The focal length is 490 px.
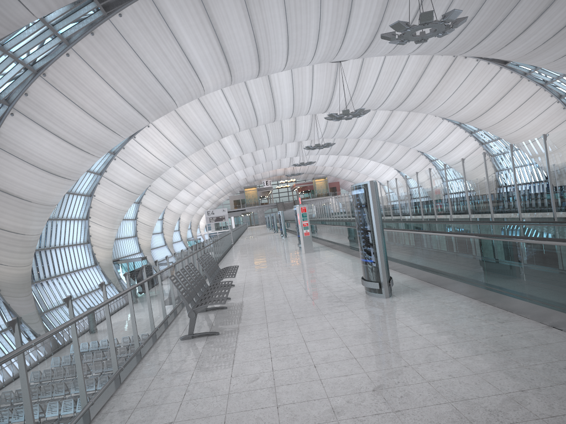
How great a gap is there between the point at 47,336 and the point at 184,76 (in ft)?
90.4

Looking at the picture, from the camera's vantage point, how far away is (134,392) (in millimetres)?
4765

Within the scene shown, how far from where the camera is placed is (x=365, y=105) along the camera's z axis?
2001 inches

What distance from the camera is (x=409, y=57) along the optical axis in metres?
43.4

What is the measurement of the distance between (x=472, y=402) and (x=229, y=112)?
4412cm

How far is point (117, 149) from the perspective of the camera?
43265mm

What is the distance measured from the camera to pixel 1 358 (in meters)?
2.94

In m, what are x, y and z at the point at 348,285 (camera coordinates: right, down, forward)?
(1.27, 1.43, 9.51)

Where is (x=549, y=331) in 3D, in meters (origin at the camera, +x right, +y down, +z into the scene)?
(2.68, 1.20, 4.92)

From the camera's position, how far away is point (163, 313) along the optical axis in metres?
8.14

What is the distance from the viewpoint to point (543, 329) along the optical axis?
5.01 metres

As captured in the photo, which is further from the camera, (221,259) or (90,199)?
(90,199)

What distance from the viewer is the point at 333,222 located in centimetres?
2681

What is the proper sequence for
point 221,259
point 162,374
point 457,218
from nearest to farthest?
point 162,374, point 457,218, point 221,259

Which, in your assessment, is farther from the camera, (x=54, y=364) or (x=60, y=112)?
(x=60, y=112)

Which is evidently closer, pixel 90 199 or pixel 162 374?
pixel 162 374

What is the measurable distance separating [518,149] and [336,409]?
6.23 m

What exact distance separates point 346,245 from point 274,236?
2339cm

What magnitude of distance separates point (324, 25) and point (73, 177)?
18339 millimetres

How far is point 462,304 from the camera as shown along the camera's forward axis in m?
6.62

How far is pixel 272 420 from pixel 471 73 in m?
47.3

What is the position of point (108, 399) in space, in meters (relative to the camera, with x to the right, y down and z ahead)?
(-1.65, 1.77, 4.62)

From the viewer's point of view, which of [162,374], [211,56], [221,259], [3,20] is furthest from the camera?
[211,56]
